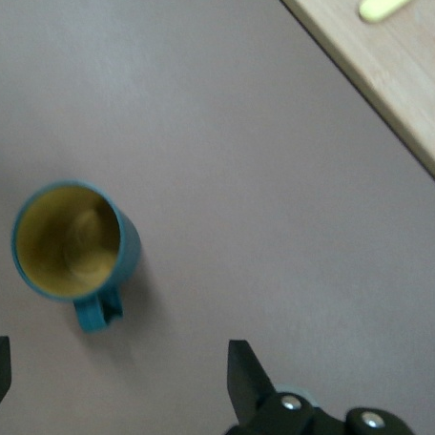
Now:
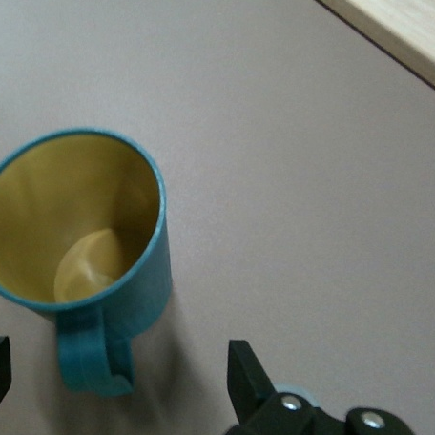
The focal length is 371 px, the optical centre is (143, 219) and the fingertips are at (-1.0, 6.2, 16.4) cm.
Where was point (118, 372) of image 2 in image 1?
[111, 314]
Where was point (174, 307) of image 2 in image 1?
[142, 258]
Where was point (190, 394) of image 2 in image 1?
[157, 309]
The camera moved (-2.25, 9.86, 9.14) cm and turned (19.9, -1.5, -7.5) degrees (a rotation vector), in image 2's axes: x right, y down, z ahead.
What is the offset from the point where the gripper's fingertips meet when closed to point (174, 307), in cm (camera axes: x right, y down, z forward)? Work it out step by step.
In image 1: (142, 258)
Lens distortion: small
Corrected for the turn = (142, 258) rotated by (-19.9, 1.5, 7.5) degrees = (137, 399)
Shift in y = 399 - 307 = 92 px
Pixels from centre = 399 - 219 = 180 px
Depth = (focal length · move down - pixels from centre · move ahead) / shift = (371 · 9.86 - 180 · 9.14) / 92 = (3658.06 - 1645.2) / 92 = 2012.86 / 92 = 21.9 cm
Right of the camera = (x - centre x) · depth / focal length = (174 - 143) · 21.9 / 371 = 1.8 cm
Down from the camera = (y - centre y) · depth / focal length = (307 - 219) · 21.9 / 371 = 5.2 cm
From the fingertips = (right, down, depth) - fingertips = (1.8, 5.2, 21.9) - (-1.0, 6.2, 16.4) = (2.8, -1.0, 5.5) cm
Between the fingers? no
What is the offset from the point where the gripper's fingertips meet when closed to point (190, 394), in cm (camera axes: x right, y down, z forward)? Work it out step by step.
In image 1: (157, 309)
Lens distortion: small
Corrected for the turn = (157, 309) rotated by (-19.9, 1.5, 7.5) degrees = (147, 467)
Shift in y = 467 - 394 = 73 px
Pixels from centre = 467 - 219 = 248 px
Depth = (focal length · move down - pixels from centre · move ahead) / shift = (371 · 9.86 - 248 · 9.14) / 73 = (3658.06 - 2266.72) / 73 = 1391.34 / 73 = 19.1 cm
Right of the camera = (x - centre x) · depth / focal length = (190 - 143) · 19.1 / 371 = 2.4 cm
Down from the camera = (y - centre y) · depth / focal length = (394 - 219) · 19.1 / 371 = 9.0 cm
From the fingertips = (right, down, depth) - fingertips = (2.4, 9.0, 19.1) - (-1.0, 6.2, 16.4) = (3.4, 2.8, 2.7) cm
Between the fingers? no
